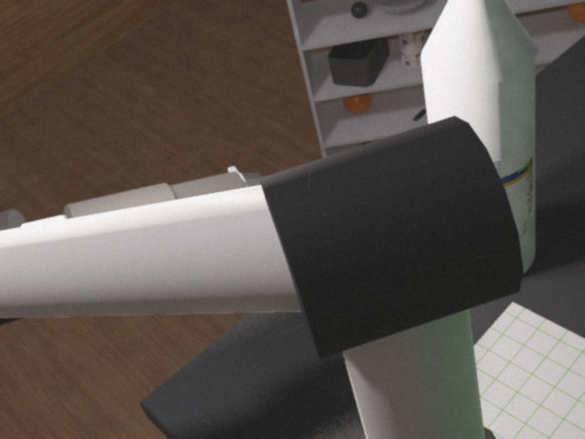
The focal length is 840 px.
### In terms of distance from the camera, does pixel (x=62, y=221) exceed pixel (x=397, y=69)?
nope

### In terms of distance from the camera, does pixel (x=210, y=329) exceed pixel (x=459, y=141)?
yep

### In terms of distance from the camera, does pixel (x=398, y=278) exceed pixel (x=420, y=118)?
nope

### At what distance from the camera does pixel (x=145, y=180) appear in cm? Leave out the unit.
252

